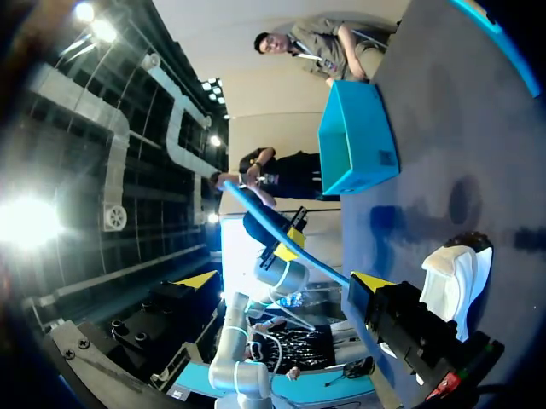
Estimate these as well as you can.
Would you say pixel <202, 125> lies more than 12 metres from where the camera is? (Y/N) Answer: N
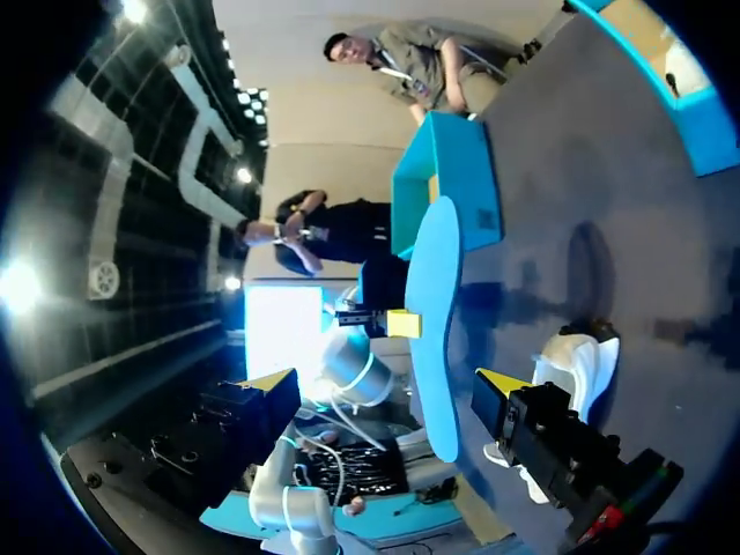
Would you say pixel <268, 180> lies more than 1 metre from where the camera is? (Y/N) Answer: Y
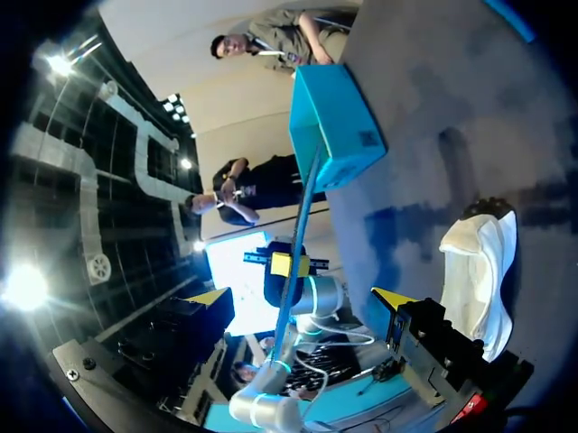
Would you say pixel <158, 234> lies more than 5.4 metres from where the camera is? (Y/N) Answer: N
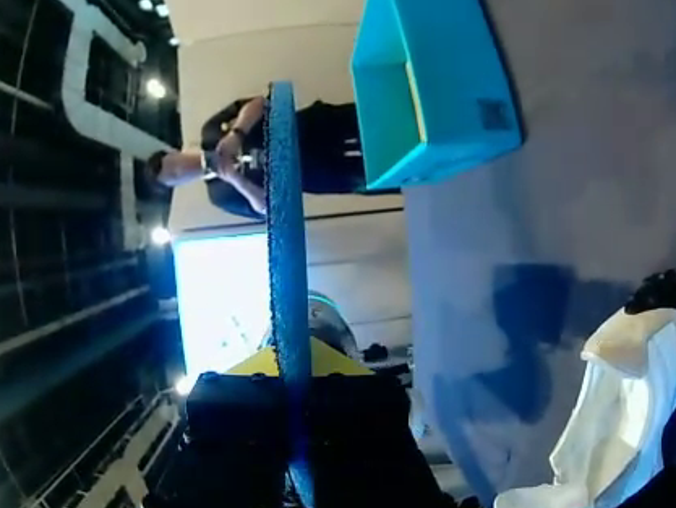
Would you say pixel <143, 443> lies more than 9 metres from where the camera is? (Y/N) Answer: N
